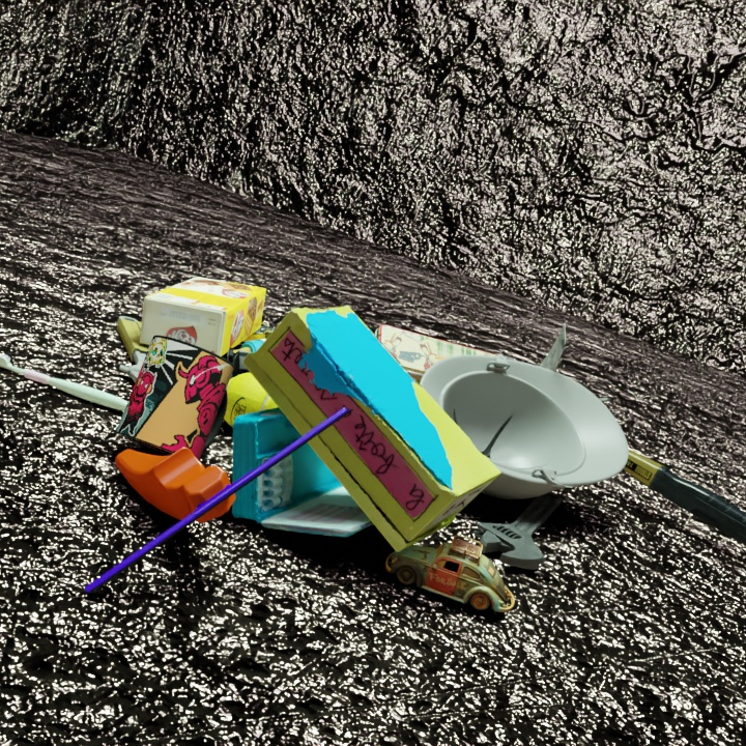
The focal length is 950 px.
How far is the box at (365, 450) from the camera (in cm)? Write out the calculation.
Opposite edges: (281, 320), (453, 518)
True size ≈ 23.5 cm
Size in the image = √((453 − 281)² + (518 − 320)²) = 262 px
Distance from the camera = focal length × true size ÷ size in the image = 950 × 23.5 ÷ 262 = 85.2 cm
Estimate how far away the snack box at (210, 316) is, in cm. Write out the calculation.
Opposite edges: (142, 306), (261, 324)
True size ≈ 16.2 cm
Size in the image = √((261 − 142)² + (324 − 306)²) = 120 px
Distance from the camera = focal length × true size ÷ size in the image = 950 × 16.2 ÷ 120 = 128.2 cm
